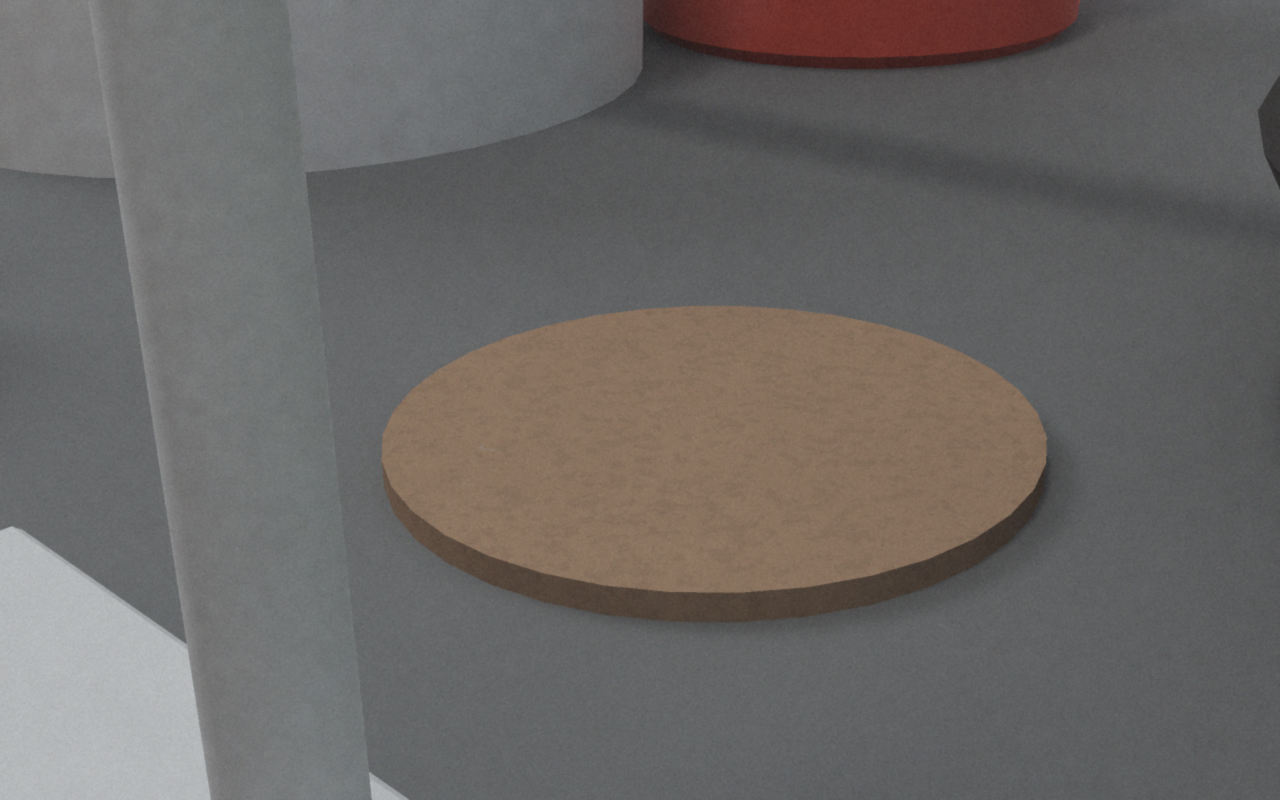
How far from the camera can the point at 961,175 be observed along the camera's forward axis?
0.358 metres

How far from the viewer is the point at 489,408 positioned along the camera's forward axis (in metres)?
0.245

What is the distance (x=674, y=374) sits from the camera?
0.255 meters

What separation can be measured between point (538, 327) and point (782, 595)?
9.9cm

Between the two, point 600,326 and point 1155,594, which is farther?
point 600,326

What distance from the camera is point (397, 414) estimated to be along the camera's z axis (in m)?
0.244

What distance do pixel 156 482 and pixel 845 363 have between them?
0.333 feet

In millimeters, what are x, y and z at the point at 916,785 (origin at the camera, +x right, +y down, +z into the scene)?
(28, 38, 170)

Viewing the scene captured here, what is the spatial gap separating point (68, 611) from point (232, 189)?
87 millimetres

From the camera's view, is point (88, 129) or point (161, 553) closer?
point (161, 553)

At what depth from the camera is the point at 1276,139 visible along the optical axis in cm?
21.6

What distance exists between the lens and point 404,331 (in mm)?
284

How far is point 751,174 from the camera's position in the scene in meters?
0.362

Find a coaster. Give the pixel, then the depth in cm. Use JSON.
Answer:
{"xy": [714, 463], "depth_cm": 22.8}

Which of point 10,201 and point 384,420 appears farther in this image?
point 10,201

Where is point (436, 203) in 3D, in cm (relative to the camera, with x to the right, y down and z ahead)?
(-4.1, -4.0, 34.8)

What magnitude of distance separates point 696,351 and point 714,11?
0.695ft

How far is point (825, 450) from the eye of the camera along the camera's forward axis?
23.1cm
